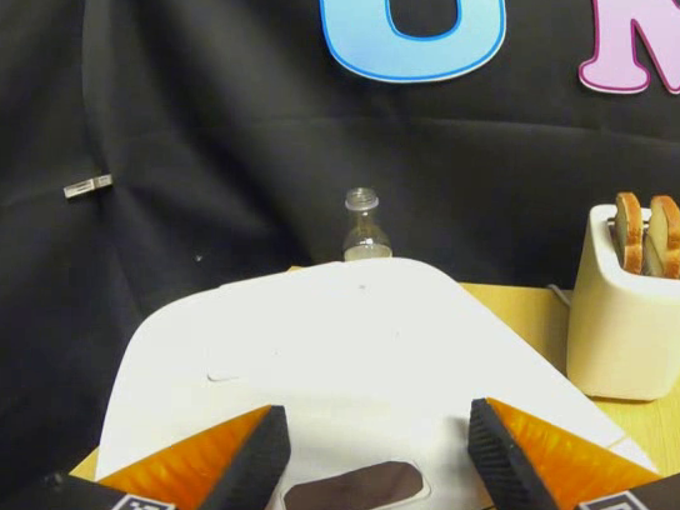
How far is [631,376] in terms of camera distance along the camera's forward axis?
0.29 metres

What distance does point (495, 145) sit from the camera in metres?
0.54

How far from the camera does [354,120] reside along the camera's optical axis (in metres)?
0.58

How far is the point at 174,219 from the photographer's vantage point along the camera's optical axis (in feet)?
2.57

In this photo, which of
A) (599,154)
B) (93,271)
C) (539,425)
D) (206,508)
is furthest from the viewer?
(93,271)

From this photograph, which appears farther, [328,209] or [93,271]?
[93,271]

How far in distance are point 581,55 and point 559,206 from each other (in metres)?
0.27

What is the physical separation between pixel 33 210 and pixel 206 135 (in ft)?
1.28

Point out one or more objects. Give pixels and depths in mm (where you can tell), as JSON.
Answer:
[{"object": "toaster", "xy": [634, 313], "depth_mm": 272}, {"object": "rice cooker", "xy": [346, 338]}, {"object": "bottle", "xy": [361, 225], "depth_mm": 487}]

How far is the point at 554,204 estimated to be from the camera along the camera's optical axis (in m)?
0.55

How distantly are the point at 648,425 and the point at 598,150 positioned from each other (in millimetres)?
435

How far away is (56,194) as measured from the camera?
0.65m

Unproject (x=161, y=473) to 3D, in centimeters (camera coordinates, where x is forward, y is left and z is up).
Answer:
(9.6, 5.5, -7.5)

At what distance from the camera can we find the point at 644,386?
0.28 m

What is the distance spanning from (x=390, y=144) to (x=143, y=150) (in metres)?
0.51

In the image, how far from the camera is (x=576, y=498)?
0.237 feet

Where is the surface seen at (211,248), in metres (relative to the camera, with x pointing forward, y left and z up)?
(0.790, 0.263, 0.015)
